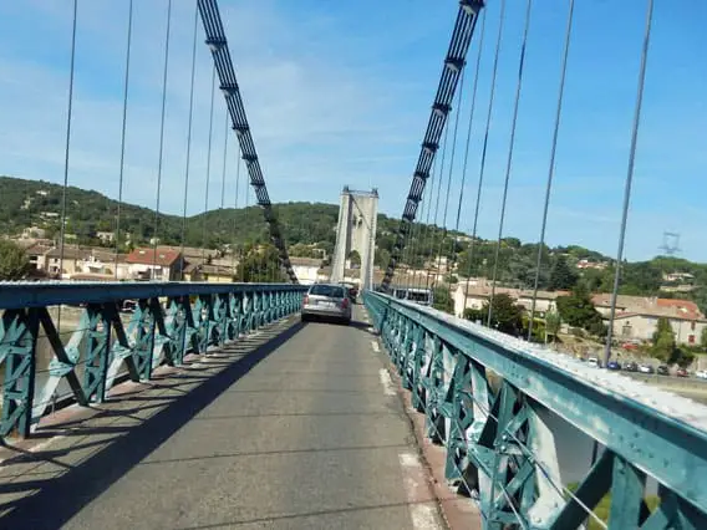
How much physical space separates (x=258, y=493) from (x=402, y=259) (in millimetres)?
37209

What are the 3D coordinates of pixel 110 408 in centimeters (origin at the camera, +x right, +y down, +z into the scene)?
(-221, 131, 651)

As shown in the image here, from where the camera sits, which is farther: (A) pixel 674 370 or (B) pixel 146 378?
(B) pixel 146 378

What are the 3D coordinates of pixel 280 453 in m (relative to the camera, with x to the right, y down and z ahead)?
(-0.55, 1.42, 5.47)

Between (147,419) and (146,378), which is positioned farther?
(146,378)

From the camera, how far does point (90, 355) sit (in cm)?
654

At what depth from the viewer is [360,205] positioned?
70.1 meters

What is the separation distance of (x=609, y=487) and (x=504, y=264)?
818 centimetres

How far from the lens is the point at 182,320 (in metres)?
9.63

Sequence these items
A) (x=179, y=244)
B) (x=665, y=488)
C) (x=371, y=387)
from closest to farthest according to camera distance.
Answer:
(x=665, y=488)
(x=371, y=387)
(x=179, y=244)

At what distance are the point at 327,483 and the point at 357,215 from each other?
6629 cm

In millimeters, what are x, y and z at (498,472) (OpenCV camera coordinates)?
(688, 987, 3496)

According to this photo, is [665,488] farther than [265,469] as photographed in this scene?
No

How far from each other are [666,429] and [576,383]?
2.11 ft

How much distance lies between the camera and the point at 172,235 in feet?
47.7

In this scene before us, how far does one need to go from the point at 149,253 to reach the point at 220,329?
182cm

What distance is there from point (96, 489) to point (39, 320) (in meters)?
1.52

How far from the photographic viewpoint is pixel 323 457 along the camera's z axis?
5.50 meters

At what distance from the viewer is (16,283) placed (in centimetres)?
468

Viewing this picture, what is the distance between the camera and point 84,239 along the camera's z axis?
1084 cm

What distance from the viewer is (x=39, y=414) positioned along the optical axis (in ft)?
18.4

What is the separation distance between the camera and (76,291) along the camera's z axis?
5666 millimetres

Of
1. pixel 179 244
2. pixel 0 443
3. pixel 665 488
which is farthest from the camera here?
pixel 179 244
